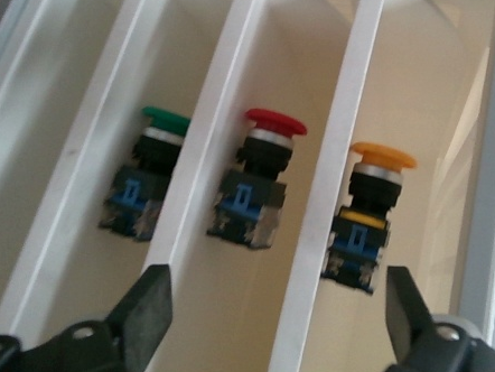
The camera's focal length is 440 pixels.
Input: Suppose the green-capped button @ (150, 183) and the red-capped @ (263, 194) switched positions. On which side of the green-capped button @ (150, 183) would the red-capped @ (263, 194) then be, right or left?
Output: left
Input: To centre the green-capped button @ (150, 183) in view, should the wrist camera pan left or right?
Output: left
